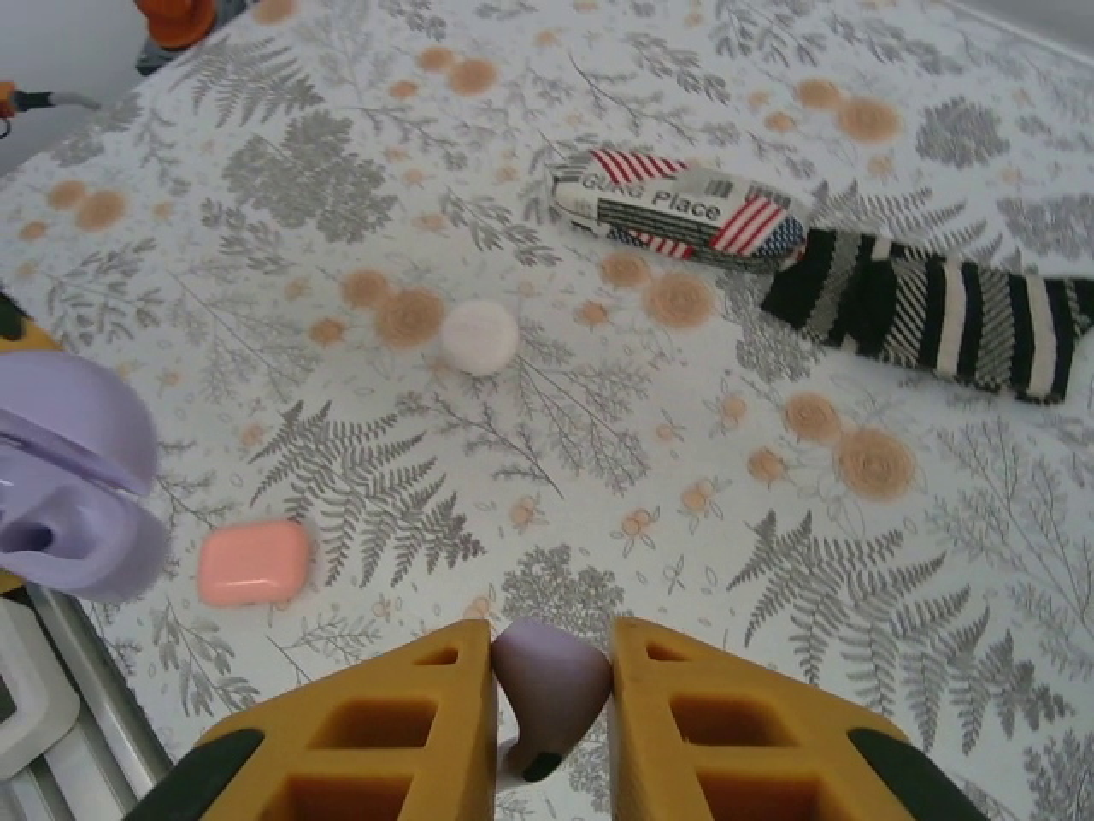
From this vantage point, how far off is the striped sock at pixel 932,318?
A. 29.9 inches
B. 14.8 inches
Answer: B
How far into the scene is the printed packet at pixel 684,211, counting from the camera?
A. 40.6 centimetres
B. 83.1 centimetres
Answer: A
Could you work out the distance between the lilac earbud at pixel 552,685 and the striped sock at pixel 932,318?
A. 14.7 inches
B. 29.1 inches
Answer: A
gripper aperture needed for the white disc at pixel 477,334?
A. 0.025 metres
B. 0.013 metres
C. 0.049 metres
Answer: C
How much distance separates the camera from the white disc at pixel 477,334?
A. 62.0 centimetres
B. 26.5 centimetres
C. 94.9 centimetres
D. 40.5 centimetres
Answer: D
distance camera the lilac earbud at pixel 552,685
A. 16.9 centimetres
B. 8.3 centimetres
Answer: B
